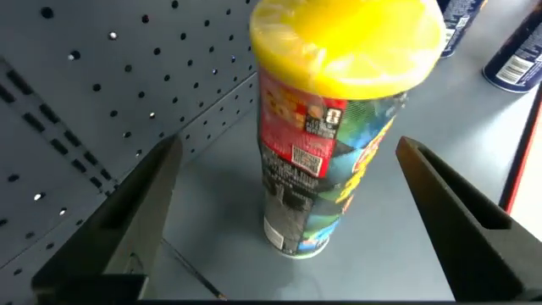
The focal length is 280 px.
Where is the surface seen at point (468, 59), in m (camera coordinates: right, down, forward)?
(0.307, -0.152, 0.434)

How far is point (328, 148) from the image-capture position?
112 millimetres

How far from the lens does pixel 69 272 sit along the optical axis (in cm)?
6.5

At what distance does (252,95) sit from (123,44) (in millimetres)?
191

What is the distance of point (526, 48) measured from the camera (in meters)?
0.350

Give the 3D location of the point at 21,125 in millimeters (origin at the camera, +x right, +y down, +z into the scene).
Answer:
(-158, -20, 179)

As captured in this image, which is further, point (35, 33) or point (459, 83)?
point (459, 83)

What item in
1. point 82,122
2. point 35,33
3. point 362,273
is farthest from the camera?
point 362,273

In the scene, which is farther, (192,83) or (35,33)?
(192,83)

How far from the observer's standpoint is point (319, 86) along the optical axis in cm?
8.8

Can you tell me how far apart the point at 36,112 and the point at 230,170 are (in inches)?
7.12

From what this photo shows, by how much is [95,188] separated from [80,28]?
13.6 centimetres

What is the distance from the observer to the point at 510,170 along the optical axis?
31.2 centimetres

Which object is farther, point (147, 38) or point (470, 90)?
point (470, 90)

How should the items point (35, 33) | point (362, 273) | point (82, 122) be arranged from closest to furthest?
point (35, 33), point (82, 122), point (362, 273)

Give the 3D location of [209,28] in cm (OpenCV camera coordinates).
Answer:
(-5.6, -12.0, 25.9)

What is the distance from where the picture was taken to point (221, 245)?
0.271 meters

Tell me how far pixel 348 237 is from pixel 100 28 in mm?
263

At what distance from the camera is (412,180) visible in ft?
0.377

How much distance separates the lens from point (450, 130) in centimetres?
34.9

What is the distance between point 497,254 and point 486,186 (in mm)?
284

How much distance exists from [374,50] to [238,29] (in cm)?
23.3

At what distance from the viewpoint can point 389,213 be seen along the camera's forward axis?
0.936ft
